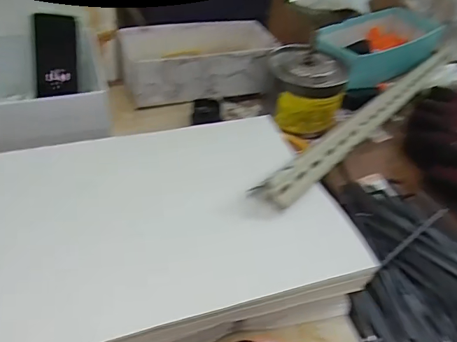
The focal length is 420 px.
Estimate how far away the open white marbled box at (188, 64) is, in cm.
76.3
